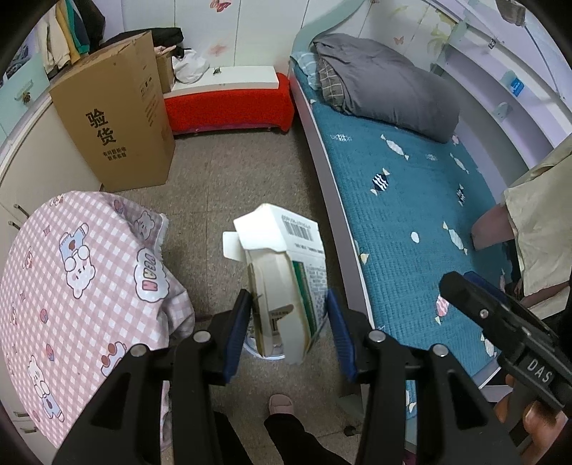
What is the depth value of the surface at (147, 289)? Measure in metres.

around 0.245 m

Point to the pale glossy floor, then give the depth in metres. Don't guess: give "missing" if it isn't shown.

missing

Between the surface at (235, 419) and the surface at (305, 163), how much farther out is the latter? Measure in metres.

around 0.609 m

Find the distance between the speckled floor near (232, 172) and the camera. Measure in metres. Don't guess: give "missing" if it isn't shown.

around 1.207 m

